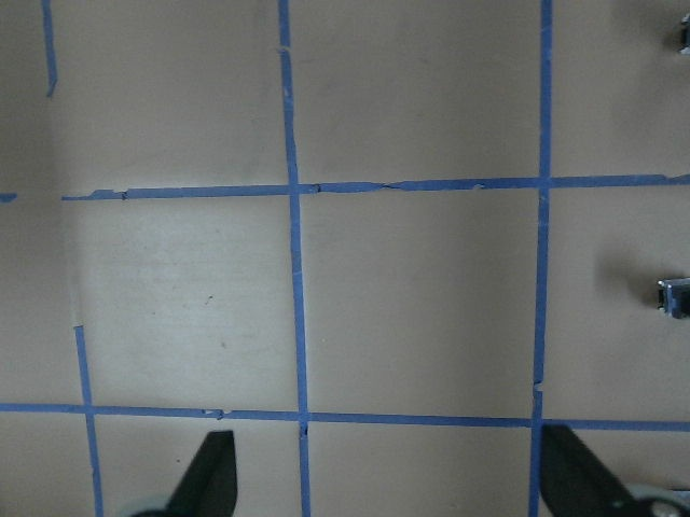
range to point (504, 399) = 505mm.
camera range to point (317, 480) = 543mm.
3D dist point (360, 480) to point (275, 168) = 341mm.
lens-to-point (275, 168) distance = 495mm.
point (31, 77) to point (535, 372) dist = 590mm.
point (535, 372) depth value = 496mm.
